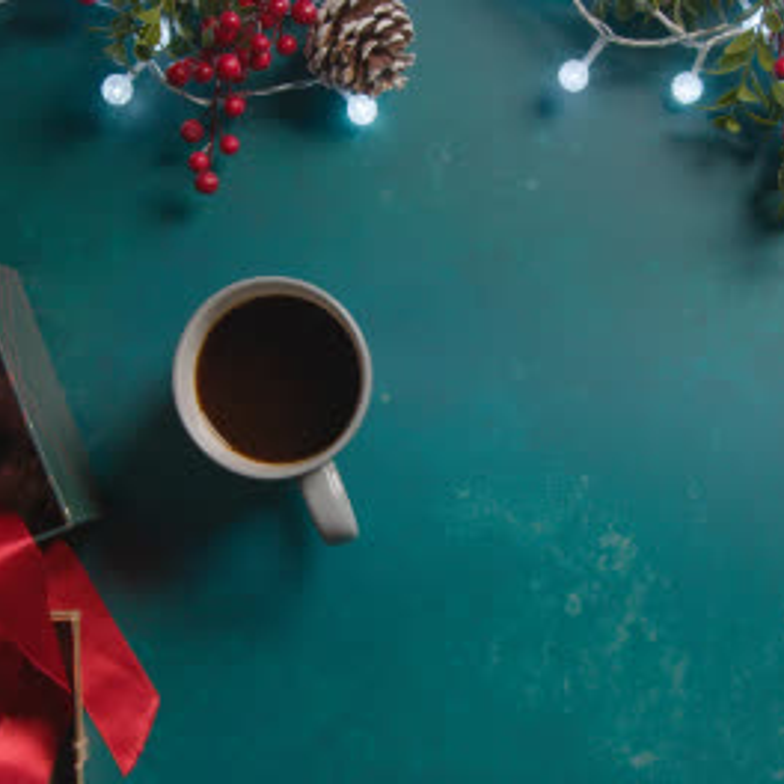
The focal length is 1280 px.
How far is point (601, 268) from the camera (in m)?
0.63
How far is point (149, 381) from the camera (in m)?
0.62
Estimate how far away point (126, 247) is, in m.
0.62
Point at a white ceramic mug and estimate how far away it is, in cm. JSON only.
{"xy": [242, 464], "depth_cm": 56.8}
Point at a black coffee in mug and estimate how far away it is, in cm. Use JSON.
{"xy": [277, 378], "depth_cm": 58.1}
